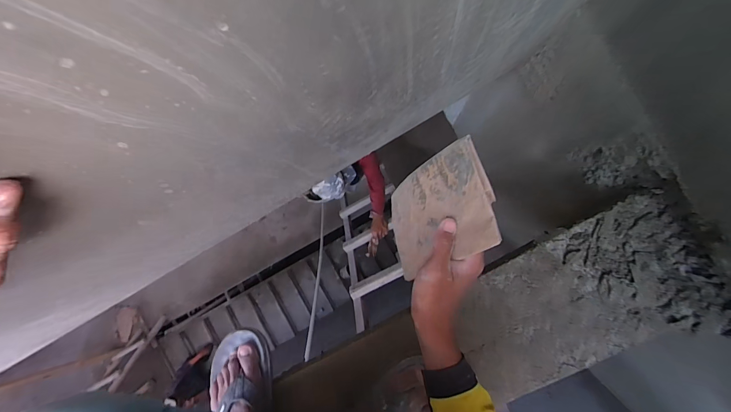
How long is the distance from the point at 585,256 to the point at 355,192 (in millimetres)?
1814

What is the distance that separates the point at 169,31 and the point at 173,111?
5.4cm

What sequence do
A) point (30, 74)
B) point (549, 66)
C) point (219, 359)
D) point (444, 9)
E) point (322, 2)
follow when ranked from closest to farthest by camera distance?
1. point (30, 74)
2. point (322, 2)
3. point (444, 9)
4. point (549, 66)
5. point (219, 359)

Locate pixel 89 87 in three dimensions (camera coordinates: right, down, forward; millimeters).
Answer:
(-106, -46, 127)

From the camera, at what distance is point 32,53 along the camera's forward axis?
0.103 metres

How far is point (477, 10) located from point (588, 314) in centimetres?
46.5

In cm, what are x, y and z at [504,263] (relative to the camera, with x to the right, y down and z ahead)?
(21.6, 8.9, 51.2)

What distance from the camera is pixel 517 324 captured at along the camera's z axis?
0.513 m

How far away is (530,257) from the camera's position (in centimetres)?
49.9

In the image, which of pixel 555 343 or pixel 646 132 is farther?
pixel 555 343

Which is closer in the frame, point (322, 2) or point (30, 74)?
point (30, 74)

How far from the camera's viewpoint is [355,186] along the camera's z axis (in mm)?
2243

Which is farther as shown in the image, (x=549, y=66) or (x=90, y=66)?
(x=549, y=66)

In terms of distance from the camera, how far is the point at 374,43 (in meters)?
0.212

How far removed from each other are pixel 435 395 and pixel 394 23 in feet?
1.186

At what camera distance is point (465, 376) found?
343 mm

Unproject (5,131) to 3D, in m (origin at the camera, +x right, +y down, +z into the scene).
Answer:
(-0.136, -0.028, 0.125)

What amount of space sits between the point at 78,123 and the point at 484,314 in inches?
21.26

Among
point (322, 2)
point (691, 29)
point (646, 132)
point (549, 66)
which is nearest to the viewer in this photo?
point (322, 2)

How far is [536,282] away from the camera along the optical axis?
1.639ft

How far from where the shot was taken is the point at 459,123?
1158 mm

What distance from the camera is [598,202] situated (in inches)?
20.56

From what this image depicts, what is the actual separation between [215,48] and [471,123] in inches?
35.28
